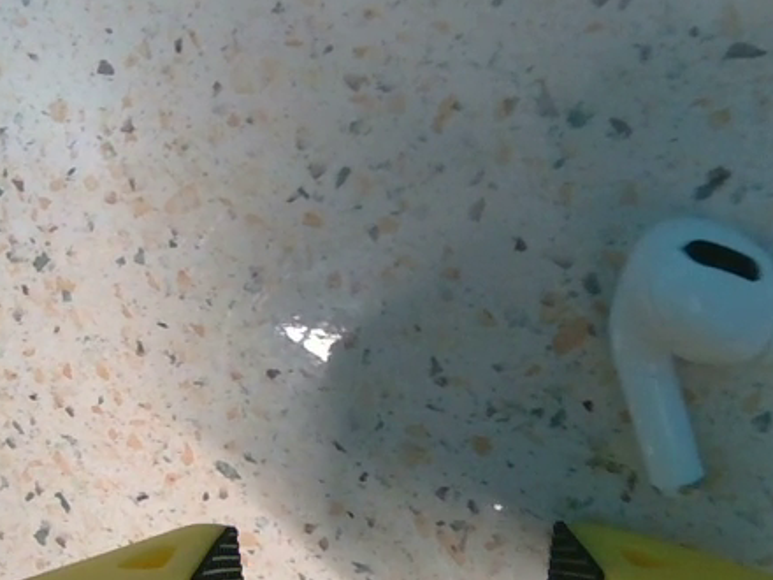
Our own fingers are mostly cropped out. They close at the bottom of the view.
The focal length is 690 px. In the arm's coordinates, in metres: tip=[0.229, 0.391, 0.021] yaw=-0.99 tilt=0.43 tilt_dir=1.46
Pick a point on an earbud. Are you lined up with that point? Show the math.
Earbud: pixel (703, 296)
Going straight down, the gripper lands at: (414, 525)
Gap right in the picture: about 0.035 m
Gap up in the picture: about 0.039 m
Picture right, in the arm's axes = (cos(yaw), sin(yaw)) = (cos(-0.99), sin(-0.99)) = (0.549, -0.836)
Picture up, in the arm's axes = (-sin(yaw), cos(yaw)) = (0.836, 0.549)
Move = gap right * picture right + gap up * picture up = 0.035 * (0.549, -0.836) + 0.039 * (0.836, 0.549) = (0.052, -0.008) m
New position = tip + move = (0.229, 0.391) + (0.052, -0.008) = (0.281, 0.383) m
Distance to move = sqrt(0.052^2 + (-0.008)^2) = 0.053 m
Lined up (within 0.02 m)? 0.053 >= 0.02, so no
